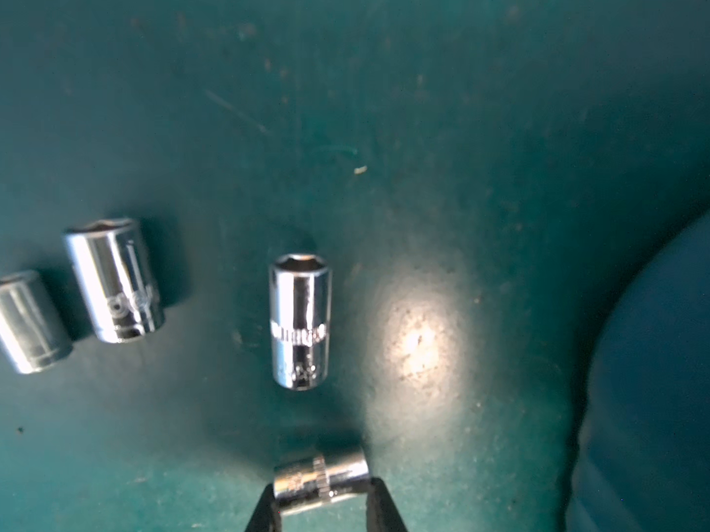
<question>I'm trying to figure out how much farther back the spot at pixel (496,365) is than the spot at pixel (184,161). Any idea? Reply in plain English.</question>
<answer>The gap is 1.0 inches.</answer>
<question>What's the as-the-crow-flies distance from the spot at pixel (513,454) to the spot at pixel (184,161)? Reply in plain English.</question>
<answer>Looks like 4.4 inches.</answer>
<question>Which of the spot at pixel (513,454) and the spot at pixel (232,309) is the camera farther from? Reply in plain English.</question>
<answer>The spot at pixel (513,454), I'd say.</answer>
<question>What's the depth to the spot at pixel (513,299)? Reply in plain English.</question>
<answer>Its depth is about 3.2 inches.</answer>
